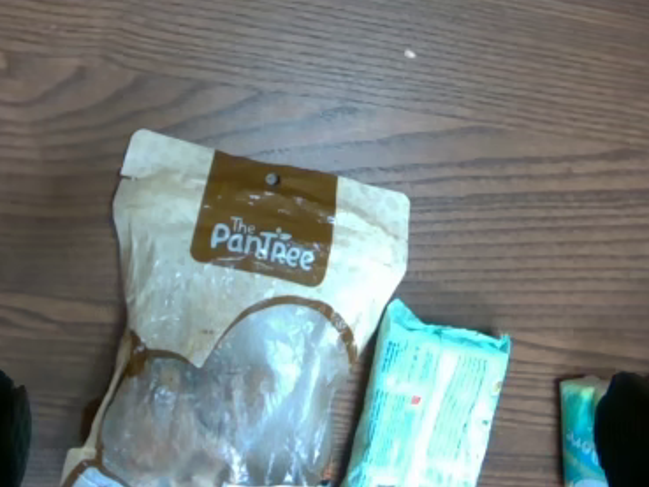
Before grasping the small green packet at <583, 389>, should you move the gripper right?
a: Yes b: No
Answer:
a: Yes
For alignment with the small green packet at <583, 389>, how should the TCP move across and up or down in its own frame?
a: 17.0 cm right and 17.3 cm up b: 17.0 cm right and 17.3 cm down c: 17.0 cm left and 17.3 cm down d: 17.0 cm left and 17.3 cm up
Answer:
b: 17.0 cm right and 17.3 cm down
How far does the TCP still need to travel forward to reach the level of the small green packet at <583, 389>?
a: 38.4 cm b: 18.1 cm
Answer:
b: 18.1 cm
